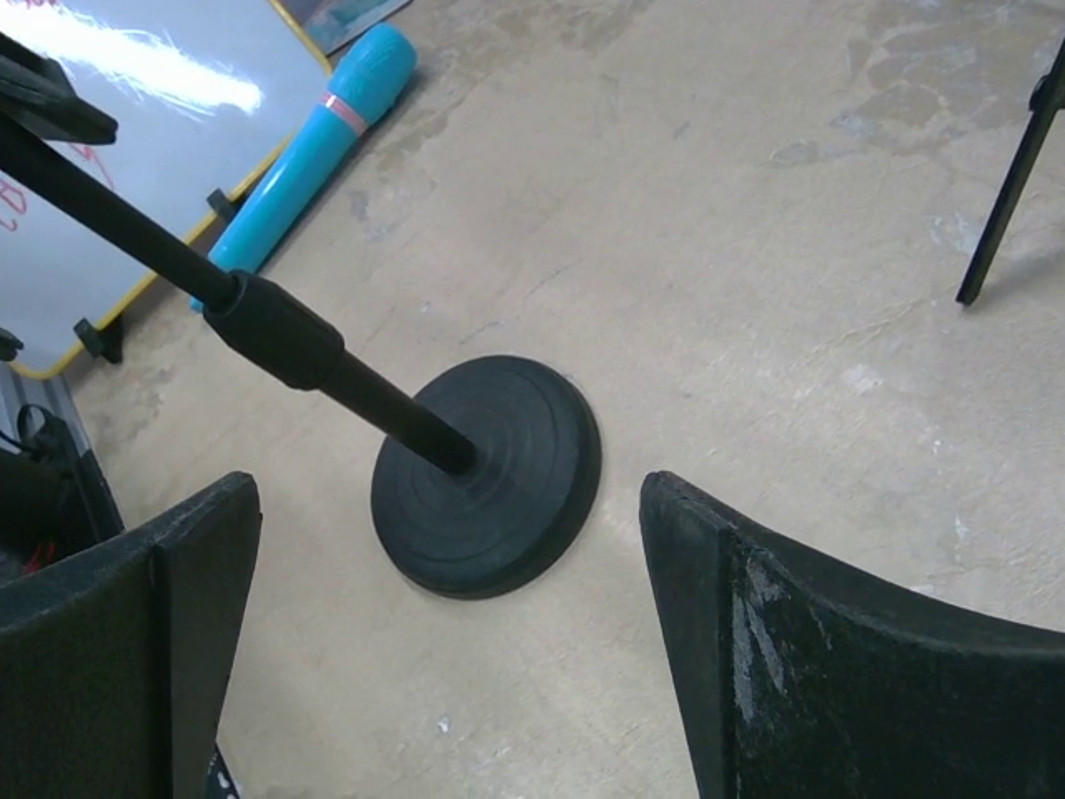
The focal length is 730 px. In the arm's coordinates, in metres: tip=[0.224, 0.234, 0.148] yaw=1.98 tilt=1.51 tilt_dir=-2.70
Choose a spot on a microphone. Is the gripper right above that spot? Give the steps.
Microphone: at (368, 82)
Spot straight below the gripper: (677, 647)
Error right in the picture ≈ -0.125 m
Error up in the picture ≈ 0.383 m
Picture right, in the arm's axes = (cos(yaw), sin(yaw)) = (cos(1.98), sin(1.98)) = (-0.398, 0.917)
Picture up, in the arm's axes = (-sin(yaw), cos(yaw)) = (-0.917, -0.398)
Move = error right × picture right + error up × picture up = -0.125 × (-0.398, 0.917) + 0.383 × (-0.917, -0.398) = (-0.301, -0.267) m
Target = tip + move = (0.224, 0.234) + (-0.301, -0.267) = (-0.077, -0.033) m
Length of the move = √((-0.301)² + (-0.267)²) = 0.402 m
Lined up (within 0.02 m)? 0.402 ≥ 0.02, so no
